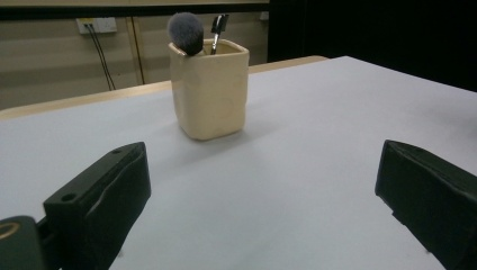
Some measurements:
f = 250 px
Q1. Can the hand, opened 4.4 centimeters, get around the cream square cup at 209,77?
(A) No
(B) Yes
A1. (A)

Q2. What is the distance between the makeup brush at 185,24 and the cream square cup at 209,77, measured point to point?
(A) 6.1 centimeters
(B) 4.1 centimeters
A2. (A)

Q3. The cream square cup at 209,77: how long?
(A) 4.1 centimeters
(B) 13.1 centimeters
(C) 7.3 centimeters
A3. (B)

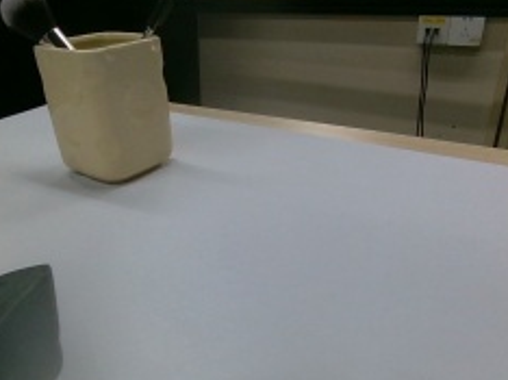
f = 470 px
Q4. Can the hand, opened 6.7 centimeters, get around the cup at 105,94?
(A) No
(B) Yes
A4. (A)

Q5. What is the distance between the black-handled makeup brush at 33,24 and the cup at 105,94, measured point to point?
(A) 31.4 centimeters
(B) 8.1 centimeters
(C) 61.7 centimeters
(D) 16.0 centimeters
A5. (B)

